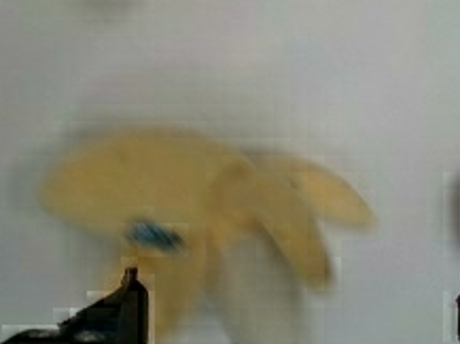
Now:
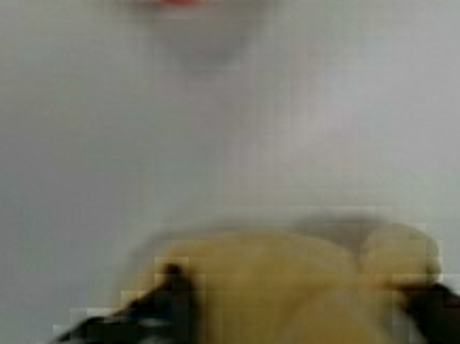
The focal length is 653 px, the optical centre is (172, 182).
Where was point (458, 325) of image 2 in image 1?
on the gripper
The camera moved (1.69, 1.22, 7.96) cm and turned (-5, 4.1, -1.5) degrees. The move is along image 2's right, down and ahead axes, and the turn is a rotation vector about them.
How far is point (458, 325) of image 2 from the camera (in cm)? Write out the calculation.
In image 1: it moves with the camera, so can't triangulate
Depth ≈ 14.7 cm
